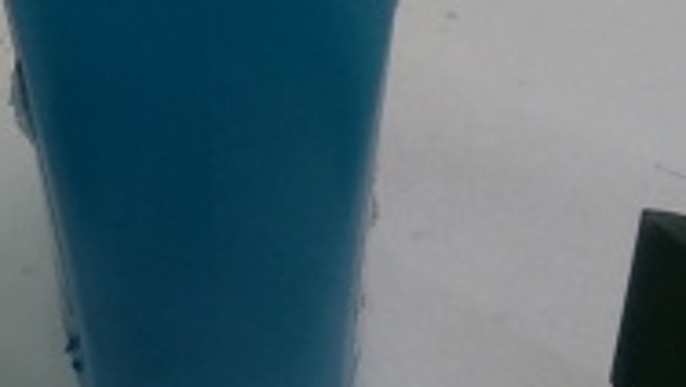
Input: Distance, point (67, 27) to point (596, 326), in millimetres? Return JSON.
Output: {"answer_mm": 110}
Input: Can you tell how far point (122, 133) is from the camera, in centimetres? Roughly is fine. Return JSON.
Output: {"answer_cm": 8}
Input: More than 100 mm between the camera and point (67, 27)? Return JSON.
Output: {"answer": false}
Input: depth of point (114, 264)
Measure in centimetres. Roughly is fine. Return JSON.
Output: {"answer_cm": 9}
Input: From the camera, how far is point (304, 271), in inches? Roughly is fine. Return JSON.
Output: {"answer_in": 4}
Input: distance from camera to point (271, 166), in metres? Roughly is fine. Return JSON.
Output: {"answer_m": 0.08}
